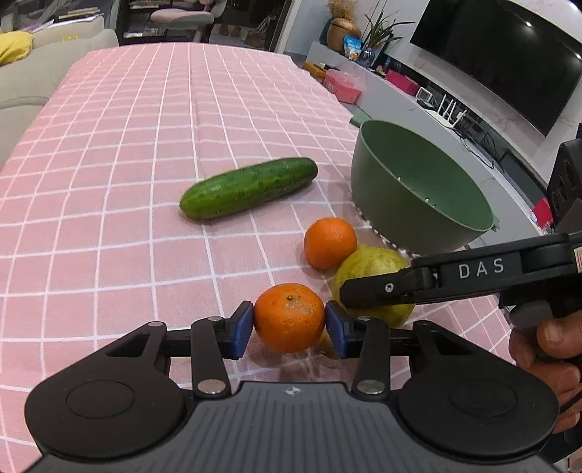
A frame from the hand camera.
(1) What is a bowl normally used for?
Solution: Holding food
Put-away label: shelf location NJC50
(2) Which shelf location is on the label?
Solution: The shelf location is NJC50.
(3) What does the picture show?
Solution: A gripper is over a table with a pink checked cover, where some produce and a bowl are set out.
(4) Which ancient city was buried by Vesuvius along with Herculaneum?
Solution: Pompeii
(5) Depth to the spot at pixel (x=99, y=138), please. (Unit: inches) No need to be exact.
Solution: It's 10 inches away.
